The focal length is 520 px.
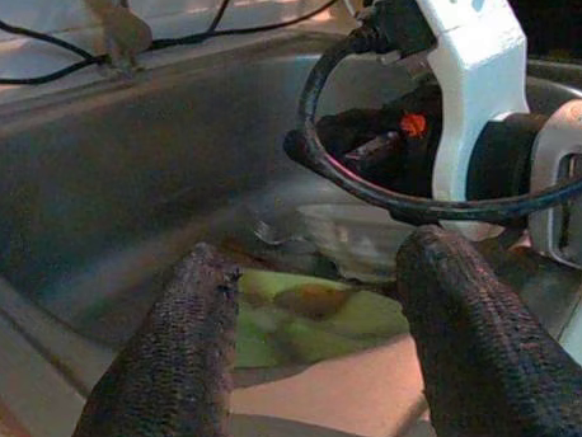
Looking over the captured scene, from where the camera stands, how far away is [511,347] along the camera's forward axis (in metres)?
0.07

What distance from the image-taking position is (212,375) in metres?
0.07

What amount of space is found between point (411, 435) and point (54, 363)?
0.389 ft

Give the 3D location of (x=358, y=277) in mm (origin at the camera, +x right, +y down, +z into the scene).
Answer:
(65, 58, 495)

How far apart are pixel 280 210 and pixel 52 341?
425 mm

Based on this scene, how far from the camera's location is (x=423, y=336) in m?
0.09

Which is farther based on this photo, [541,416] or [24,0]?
[24,0]

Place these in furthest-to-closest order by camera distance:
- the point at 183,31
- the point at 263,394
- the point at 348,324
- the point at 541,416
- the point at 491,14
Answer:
the point at 183,31 → the point at 348,324 → the point at 491,14 → the point at 263,394 → the point at 541,416

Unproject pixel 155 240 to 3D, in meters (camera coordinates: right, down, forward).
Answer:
(-0.137, 0.024, 0.512)

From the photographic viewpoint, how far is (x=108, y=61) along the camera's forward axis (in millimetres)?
496

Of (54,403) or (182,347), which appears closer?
(182,347)

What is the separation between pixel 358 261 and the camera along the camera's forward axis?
1.595 feet

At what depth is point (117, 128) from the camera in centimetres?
45.4

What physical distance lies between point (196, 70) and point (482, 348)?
48.9cm

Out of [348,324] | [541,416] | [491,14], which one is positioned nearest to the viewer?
[541,416]

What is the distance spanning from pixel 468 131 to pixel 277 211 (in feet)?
1.30

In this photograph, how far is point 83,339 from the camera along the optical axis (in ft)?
0.60

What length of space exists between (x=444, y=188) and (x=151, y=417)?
0.18 m

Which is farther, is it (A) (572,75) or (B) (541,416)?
(A) (572,75)

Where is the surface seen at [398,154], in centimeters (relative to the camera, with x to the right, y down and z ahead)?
(4.6, -2.7, 22.3)

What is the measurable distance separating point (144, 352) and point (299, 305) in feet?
1.27

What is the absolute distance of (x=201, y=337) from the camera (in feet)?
0.24

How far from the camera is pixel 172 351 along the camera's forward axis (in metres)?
0.07
